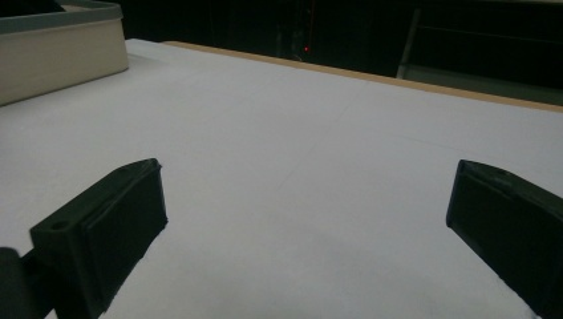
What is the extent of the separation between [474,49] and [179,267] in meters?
1.715

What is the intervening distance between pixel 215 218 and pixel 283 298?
0.071 metres

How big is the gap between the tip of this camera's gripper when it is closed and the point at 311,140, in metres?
0.170

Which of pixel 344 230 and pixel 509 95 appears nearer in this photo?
pixel 344 230

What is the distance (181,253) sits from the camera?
6.67 inches

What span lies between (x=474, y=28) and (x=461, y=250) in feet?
5.235

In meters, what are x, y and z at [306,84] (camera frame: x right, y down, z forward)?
(0.035, -0.106, 0.408)

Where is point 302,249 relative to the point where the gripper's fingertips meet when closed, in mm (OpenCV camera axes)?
(4, 48, 61)

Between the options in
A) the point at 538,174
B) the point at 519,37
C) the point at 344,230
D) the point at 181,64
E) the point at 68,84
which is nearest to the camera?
the point at 344,230

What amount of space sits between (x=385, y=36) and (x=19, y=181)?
1626mm

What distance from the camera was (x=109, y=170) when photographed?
0.234 metres

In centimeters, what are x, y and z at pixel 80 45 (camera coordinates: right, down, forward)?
(-26.3, -14.9, 37.6)

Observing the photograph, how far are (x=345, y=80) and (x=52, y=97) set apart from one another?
0.389 meters

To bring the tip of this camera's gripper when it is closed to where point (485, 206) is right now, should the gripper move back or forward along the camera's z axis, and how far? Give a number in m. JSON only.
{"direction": "back", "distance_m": 0.036}

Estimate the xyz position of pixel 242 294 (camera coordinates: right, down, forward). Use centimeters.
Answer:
(-2.0, 7.0, 14.9)

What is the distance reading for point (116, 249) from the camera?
0.206 ft

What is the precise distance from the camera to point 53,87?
1.198 feet

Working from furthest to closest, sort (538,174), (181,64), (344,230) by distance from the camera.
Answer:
(181,64) > (538,174) > (344,230)

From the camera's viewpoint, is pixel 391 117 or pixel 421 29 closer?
pixel 391 117

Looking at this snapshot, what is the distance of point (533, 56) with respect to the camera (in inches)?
52.21

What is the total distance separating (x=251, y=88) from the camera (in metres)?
0.393

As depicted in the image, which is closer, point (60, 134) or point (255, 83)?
point (60, 134)

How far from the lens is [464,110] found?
34.8 centimetres

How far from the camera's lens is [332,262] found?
0.547 ft

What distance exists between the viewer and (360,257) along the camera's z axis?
17.0 centimetres

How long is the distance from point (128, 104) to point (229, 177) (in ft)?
0.645

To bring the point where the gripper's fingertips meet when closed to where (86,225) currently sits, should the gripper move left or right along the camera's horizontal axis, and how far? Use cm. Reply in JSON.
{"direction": "left", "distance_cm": 4.6}
